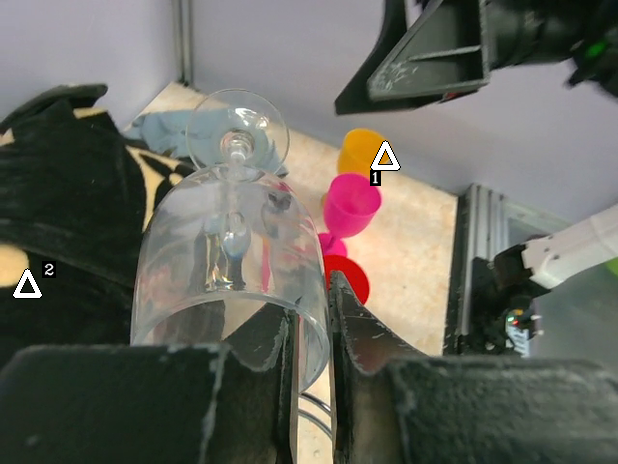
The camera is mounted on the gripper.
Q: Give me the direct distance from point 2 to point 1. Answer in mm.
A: 518 mm
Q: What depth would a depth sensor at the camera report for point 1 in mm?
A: 641 mm
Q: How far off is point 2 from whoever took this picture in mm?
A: 348 mm
